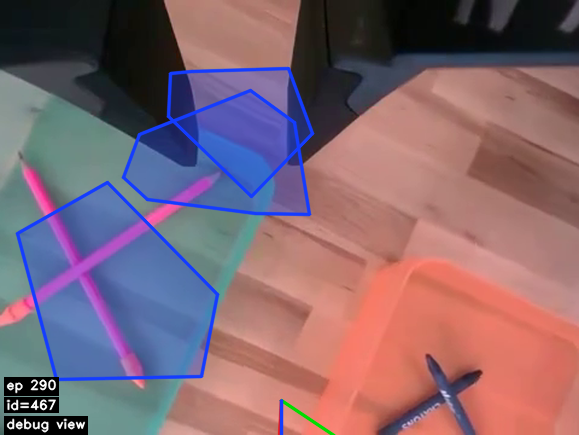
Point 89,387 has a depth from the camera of 28 centimeters.
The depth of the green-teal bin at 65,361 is 27 centimeters.
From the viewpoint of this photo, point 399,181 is 29 centimeters away.
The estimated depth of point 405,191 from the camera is 29 centimeters.
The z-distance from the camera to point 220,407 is 28 centimeters.
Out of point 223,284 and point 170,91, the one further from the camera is point 223,284.
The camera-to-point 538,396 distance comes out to 30 centimeters.
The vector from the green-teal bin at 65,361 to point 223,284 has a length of 13 centimeters.
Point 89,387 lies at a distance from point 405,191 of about 27 centimeters.
